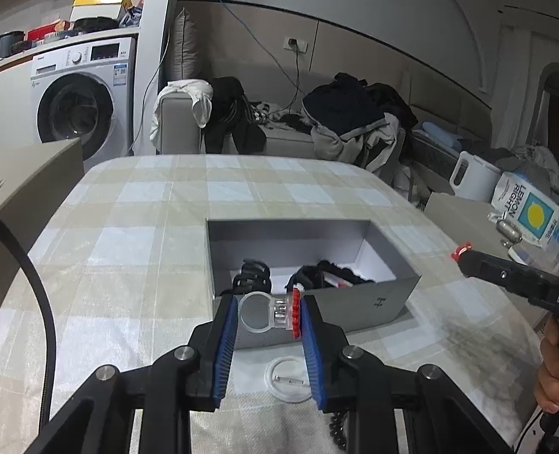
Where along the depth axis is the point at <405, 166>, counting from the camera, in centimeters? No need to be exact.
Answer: 160 cm
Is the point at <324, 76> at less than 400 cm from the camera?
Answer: Yes
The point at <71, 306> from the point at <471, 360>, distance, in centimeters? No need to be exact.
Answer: 41 cm
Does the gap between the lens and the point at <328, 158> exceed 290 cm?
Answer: No
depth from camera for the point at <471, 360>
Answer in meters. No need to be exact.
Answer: 0.20 m
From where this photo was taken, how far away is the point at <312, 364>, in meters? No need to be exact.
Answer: 0.08 m
